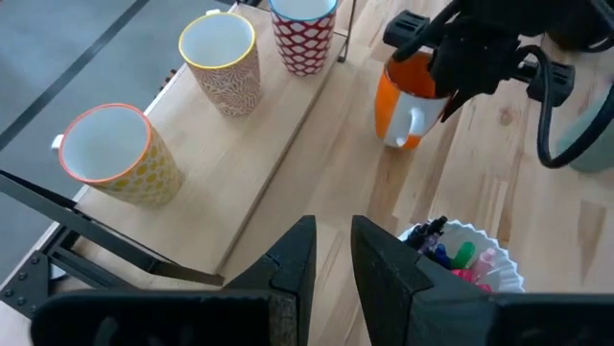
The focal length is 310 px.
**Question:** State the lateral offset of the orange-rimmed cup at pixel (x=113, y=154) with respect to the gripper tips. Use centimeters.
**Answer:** Close to 21.0cm left.

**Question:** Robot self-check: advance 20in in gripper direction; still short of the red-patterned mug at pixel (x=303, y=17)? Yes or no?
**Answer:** no

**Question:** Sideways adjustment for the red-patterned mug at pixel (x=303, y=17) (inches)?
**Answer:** That's 0.7in left.

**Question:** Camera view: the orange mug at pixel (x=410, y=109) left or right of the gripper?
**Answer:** Right for the orange mug at pixel (x=410, y=109).

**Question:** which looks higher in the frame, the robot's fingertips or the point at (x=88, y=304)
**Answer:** The robot's fingertips are higher in the frame.

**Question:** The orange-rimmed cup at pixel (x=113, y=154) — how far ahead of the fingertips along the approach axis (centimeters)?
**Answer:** Estimated 20.5cm.

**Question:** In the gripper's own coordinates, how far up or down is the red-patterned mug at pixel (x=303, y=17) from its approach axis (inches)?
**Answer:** The gripper should go 4.3in up.

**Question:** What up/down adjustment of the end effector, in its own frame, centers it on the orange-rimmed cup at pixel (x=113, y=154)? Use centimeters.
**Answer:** Go 3.1cm down.

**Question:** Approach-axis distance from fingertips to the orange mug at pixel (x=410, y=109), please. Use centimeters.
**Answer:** Around 25.6cm to go.

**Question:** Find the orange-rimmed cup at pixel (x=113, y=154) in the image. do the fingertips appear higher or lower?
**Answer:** The fingertips are lower in the image.

